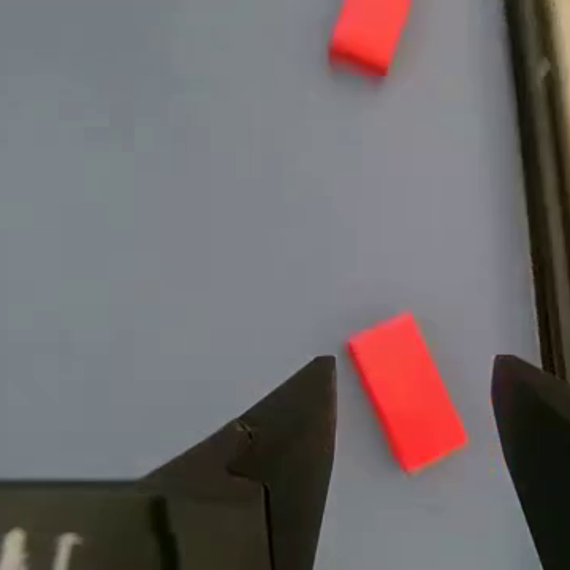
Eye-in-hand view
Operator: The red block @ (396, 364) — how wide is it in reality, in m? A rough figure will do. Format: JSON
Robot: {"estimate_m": 0.03}
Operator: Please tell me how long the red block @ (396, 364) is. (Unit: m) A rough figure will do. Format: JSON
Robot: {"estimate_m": 0.06}
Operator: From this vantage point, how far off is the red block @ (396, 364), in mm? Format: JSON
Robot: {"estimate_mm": 207}
